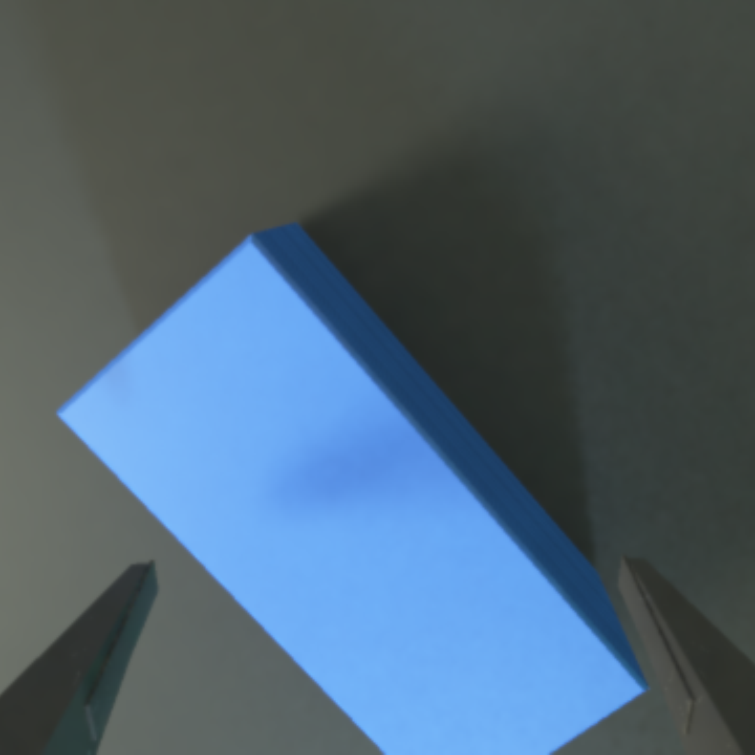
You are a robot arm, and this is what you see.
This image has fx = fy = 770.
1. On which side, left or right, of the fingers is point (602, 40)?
Right, I think.
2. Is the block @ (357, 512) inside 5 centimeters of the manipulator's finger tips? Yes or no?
Yes
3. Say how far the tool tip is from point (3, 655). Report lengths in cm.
It's 16.8 centimeters.
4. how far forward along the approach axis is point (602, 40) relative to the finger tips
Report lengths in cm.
8.9 centimeters from the fingertips.
